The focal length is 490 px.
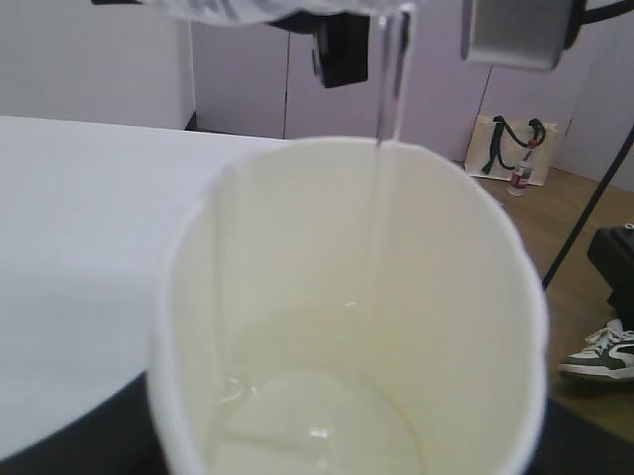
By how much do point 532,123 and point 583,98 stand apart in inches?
9.18

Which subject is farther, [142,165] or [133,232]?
[142,165]

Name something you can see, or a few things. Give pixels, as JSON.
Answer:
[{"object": "paper cup", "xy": [346, 327]}]

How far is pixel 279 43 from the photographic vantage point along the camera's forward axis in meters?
1.834

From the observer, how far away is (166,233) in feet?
1.077

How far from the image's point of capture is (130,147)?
0.433m

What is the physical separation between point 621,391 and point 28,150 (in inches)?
51.62

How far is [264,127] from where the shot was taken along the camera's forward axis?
6.575ft

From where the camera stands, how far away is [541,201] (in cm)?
206.3

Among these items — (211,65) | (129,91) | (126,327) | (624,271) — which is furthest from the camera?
(211,65)

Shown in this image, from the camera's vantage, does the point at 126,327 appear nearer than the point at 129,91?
Yes

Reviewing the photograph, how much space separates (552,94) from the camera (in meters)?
2.086

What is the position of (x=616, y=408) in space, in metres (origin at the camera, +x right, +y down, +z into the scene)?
(0.685, 0.428, 1.123)

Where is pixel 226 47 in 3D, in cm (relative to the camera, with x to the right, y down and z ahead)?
(-33.6, -64.8, 181.6)

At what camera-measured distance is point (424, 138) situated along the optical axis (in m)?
2.151

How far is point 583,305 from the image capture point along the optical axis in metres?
1.475

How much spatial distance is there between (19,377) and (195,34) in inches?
69.05

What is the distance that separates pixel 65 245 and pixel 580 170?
2.439m
